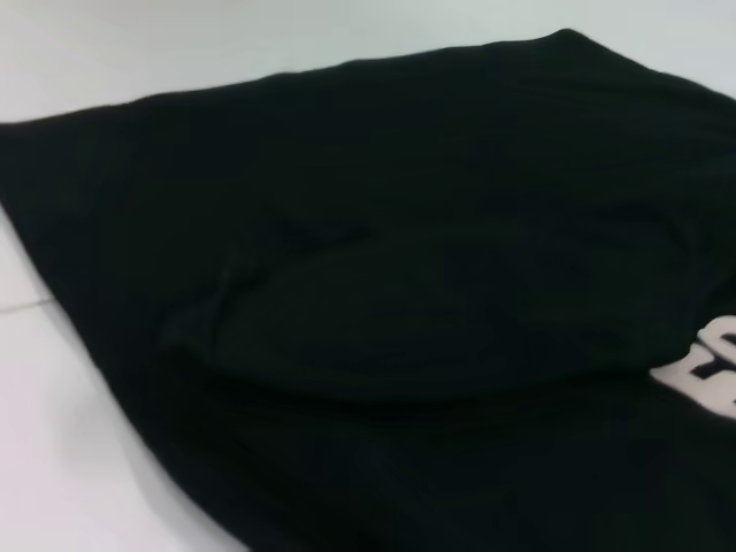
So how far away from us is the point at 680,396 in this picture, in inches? 11.1 in
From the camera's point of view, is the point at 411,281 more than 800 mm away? no
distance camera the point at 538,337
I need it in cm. 29.4 cm
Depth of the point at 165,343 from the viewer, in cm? 27.4 cm
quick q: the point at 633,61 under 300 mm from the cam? no
